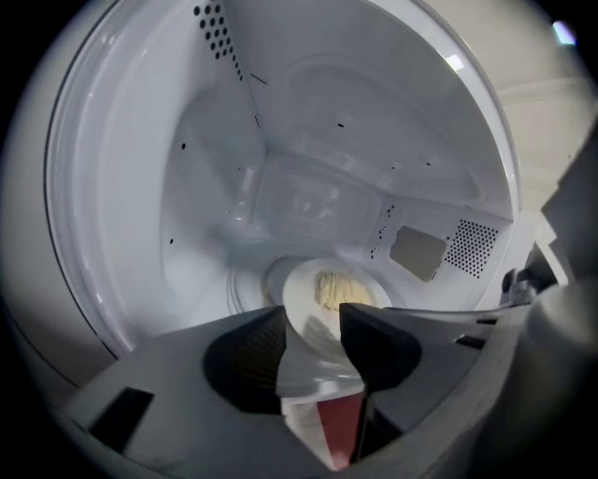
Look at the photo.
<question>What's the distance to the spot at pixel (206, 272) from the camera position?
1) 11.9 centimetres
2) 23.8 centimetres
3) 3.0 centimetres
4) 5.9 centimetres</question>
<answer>1</answer>
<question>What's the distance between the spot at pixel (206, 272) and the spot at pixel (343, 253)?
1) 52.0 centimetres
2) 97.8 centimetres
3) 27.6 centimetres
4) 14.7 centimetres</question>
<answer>3</answer>
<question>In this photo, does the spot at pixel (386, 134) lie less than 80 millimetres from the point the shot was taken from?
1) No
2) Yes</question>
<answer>1</answer>
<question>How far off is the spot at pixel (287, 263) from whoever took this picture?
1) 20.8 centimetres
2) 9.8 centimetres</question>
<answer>1</answer>
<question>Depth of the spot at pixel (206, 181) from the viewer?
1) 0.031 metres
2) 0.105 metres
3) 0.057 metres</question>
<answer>2</answer>
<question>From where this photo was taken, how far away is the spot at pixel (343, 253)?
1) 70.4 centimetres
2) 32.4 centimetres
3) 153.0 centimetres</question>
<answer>2</answer>
